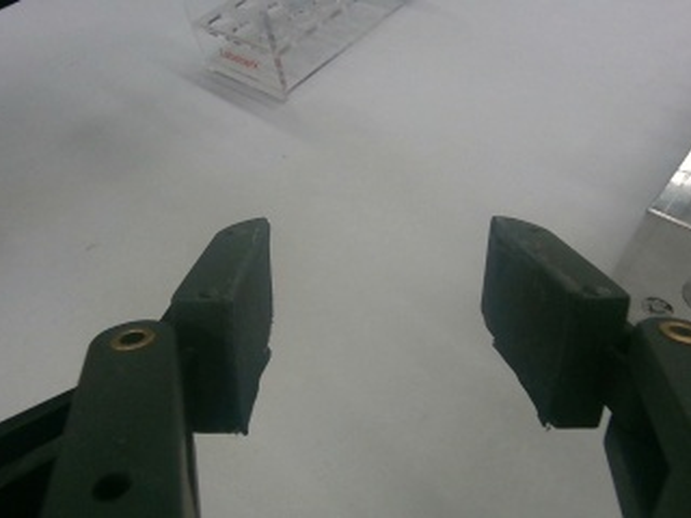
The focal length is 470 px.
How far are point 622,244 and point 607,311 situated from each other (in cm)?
15.7

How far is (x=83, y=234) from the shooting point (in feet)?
0.813

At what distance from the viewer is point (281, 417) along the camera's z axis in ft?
0.588

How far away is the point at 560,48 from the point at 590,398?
28.7 centimetres

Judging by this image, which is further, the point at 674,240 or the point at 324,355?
the point at 324,355

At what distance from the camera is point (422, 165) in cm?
25.0

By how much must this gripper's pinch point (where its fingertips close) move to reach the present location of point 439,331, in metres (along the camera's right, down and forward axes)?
(0.030, 0.023, 0.080)

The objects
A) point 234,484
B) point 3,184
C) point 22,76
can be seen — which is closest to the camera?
point 234,484

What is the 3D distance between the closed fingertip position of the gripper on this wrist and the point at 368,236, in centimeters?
11.5

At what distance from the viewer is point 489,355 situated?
185 mm

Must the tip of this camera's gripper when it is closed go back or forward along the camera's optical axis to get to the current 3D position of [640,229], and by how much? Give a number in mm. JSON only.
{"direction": "forward", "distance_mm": 22}

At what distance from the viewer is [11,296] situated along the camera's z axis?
0.228m

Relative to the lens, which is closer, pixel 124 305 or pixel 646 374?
pixel 646 374

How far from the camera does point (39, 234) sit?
9.92 inches

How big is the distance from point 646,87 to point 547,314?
0.842 ft

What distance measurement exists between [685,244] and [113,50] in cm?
39.3

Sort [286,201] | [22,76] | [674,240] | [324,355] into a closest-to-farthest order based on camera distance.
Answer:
[674,240]
[324,355]
[286,201]
[22,76]

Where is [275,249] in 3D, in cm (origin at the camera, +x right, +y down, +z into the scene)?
(-3.4, -0.5, 22.8)

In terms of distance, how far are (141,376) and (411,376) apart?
0.135m

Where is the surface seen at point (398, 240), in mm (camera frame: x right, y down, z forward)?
(25, -9, 222)

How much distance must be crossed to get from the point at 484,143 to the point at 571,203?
0.190 ft

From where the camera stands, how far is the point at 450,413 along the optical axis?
0.567 feet

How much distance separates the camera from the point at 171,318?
0.245 ft

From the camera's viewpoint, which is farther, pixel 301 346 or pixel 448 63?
pixel 448 63

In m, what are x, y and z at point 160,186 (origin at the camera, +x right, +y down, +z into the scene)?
(-0.104, -0.041, 0.263)

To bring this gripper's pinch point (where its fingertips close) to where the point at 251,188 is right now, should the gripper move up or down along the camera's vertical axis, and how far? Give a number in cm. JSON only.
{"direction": "up", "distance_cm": 4.4}

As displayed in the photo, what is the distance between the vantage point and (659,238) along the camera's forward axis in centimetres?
13.1
